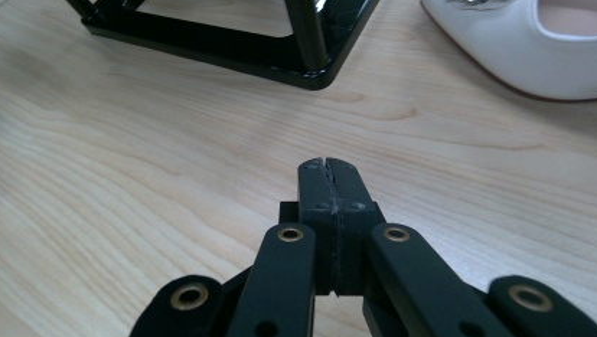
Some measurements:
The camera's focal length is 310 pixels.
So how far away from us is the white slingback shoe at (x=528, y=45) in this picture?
150 mm.
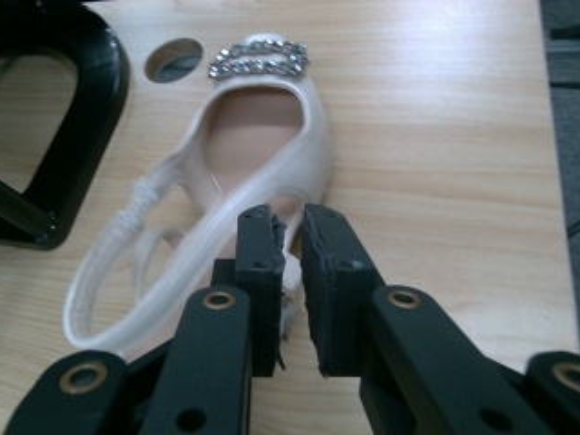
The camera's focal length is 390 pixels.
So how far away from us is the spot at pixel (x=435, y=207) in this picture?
210 mm.
